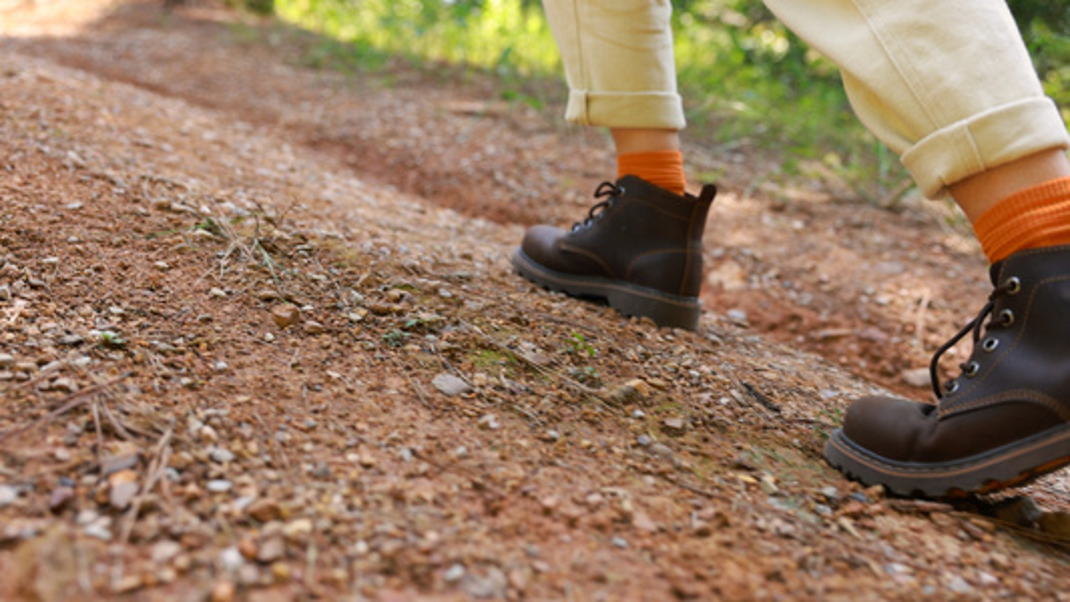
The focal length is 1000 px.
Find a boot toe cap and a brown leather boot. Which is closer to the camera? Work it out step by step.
Boot toe cap: at (886, 426), depth ≈ 102.3 cm
Brown leather boot: at (627, 253), depth ≈ 138.4 cm
Depths: 102.3 < 138.4
Closer: boot toe cap
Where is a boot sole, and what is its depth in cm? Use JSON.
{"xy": [615, 293], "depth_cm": 140.1}
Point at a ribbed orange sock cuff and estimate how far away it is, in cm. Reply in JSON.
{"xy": [655, 169], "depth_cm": 136.3}
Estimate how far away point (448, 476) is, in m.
0.932
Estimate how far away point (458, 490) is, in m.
0.918
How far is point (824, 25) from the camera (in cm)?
102.3
